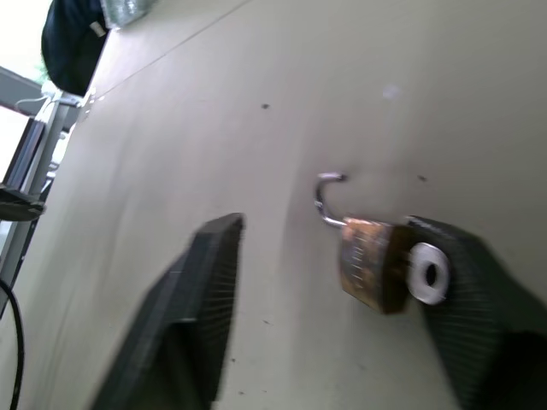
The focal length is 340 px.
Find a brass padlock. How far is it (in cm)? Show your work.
Pixel: (374, 248)
Opposite edges: (339, 249), (408, 227)
Apparent span = √((408 - 339)² + (249 - 227)²) = 72 px
Actual span ≈ 2.0 cm
Distance from the camera = focal length · actual span / apparent span = 340 · 2.0 / 72 = 9.4 cm
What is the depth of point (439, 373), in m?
0.081
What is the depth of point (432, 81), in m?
0.106
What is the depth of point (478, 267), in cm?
6.8
